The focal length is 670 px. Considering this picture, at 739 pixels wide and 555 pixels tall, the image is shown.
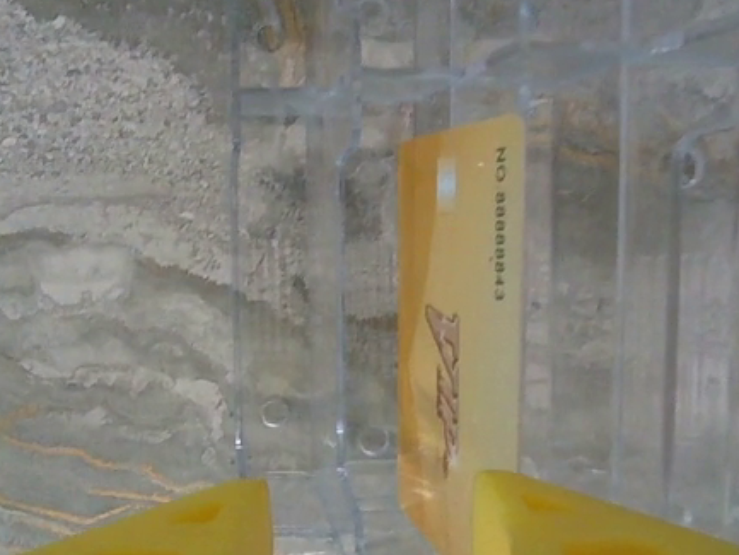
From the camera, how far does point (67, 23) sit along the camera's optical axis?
166 millimetres

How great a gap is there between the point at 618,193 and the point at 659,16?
0.049m

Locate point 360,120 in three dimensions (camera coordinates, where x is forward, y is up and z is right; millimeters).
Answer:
(174, 41, -2)

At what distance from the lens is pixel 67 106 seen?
16.8 centimetres

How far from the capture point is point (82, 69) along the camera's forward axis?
0.167m

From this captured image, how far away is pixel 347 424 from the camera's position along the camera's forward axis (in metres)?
0.183

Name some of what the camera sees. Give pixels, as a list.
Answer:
- clear tray [671, 152]
- yellow card [463, 340]

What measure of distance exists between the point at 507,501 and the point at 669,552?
19 mm

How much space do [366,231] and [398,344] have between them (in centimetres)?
3.1

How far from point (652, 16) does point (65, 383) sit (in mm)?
185

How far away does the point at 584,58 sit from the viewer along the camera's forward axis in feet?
0.580

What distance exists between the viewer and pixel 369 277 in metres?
0.179

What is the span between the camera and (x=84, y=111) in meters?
0.169

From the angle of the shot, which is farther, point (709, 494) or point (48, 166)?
point (709, 494)

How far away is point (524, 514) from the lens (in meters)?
0.078

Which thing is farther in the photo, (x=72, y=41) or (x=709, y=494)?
(x=709, y=494)

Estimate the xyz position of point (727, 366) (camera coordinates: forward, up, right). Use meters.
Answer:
(0.189, -0.025, 0.102)
